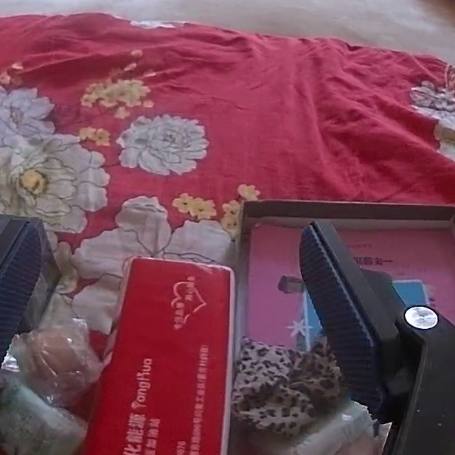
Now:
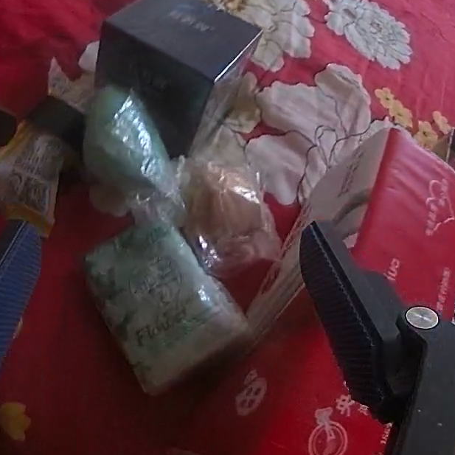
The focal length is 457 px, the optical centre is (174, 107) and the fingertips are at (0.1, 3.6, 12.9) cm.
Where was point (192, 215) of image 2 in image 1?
[31, 373]
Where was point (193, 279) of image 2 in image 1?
[41, 413]
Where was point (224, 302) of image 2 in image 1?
[66, 421]
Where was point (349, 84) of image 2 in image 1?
[143, 211]
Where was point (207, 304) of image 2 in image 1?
[53, 427]
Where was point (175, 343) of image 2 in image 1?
out of view
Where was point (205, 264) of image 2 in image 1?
[48, 401]
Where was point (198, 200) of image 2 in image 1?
[29, 362]
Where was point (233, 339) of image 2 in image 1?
[80, 442]
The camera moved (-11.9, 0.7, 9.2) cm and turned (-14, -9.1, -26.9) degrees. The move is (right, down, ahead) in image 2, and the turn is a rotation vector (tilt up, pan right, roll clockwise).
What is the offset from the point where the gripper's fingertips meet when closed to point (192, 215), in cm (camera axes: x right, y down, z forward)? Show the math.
Match in image 1: (31, 373)
Lens distortion: too large to triangulate
Depth: about 21.7 cm
Right of the camera: about 0.9 cm
Down from the camera: about 5.3 cm
Offset = (right, down, depth) - fingertips = (0.9, 5.3, 21.7) - (0.1, 3.6, 12.9) = (0.8, 1.7, 8.8) cm
Between the fingers? no
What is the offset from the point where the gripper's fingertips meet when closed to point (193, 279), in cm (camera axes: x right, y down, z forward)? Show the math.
Match in image 1: (41, 413)
Lens distortion: too large to triangulate
Depth: about 19.3 cm
Right of the camera: about 0.9 cm
Down from the camera: about 7.7 cm
Offset = (right, down, depth) - fingertips = (0.9, 7.7, 19.3) - (0.1, 3.6, 12.9) = (0.8, 4.1, 6.4) cm
Between the fingers? no
